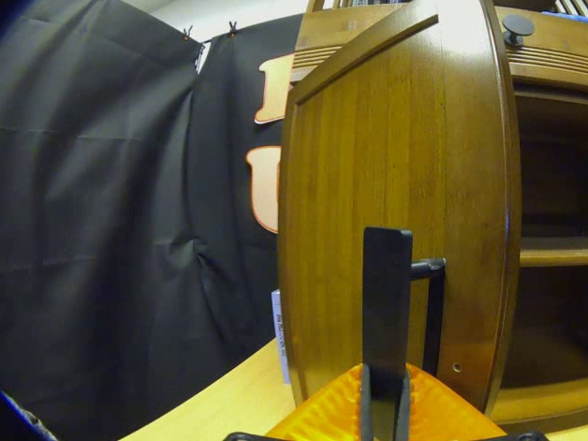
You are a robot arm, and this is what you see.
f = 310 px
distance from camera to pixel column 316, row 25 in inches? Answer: 14 inches.
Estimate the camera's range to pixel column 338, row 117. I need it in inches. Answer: 10 inches.
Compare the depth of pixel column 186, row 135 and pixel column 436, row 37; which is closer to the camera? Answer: Pixel column 436, row 37.
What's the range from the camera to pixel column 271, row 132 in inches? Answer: 39 inches.
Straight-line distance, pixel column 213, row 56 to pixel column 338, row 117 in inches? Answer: 48 inches.
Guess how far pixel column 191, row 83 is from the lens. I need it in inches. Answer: 44 inches.
